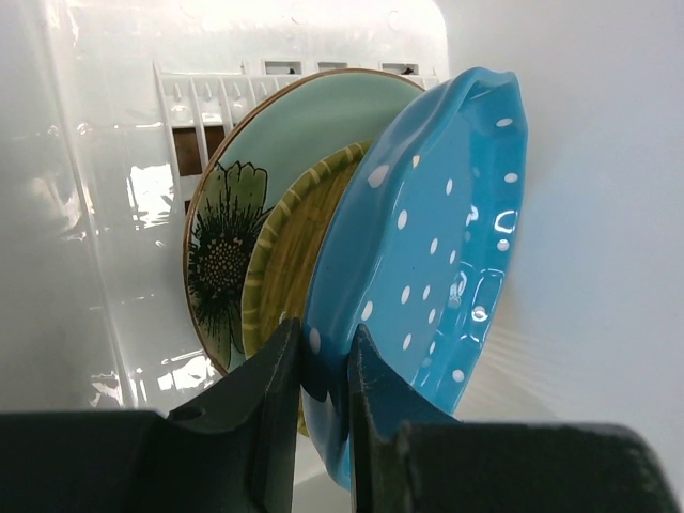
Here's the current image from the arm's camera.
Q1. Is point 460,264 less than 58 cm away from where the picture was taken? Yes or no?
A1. yes

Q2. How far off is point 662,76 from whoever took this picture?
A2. approx. 18.9 cm

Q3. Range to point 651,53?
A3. approx. 19.0 cm

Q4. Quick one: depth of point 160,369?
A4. approx. 21.6 cm

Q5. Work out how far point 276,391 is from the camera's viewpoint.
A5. approx. 8.4 cm

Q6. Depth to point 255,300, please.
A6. approx. 17.2 cm

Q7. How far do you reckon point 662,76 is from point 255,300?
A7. approx. 20.8 cm

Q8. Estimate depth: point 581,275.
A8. approx. 23.8 cm

